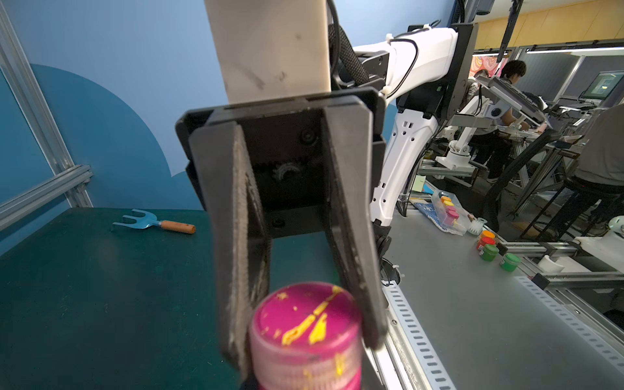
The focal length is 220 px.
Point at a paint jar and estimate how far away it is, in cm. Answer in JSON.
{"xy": [304, 327], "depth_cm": 5.9}
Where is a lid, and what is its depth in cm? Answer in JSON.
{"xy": [490, 248], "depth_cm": 61.0}
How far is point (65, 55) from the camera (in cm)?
46.1
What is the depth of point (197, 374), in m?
0.314
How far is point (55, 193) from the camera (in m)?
0.500
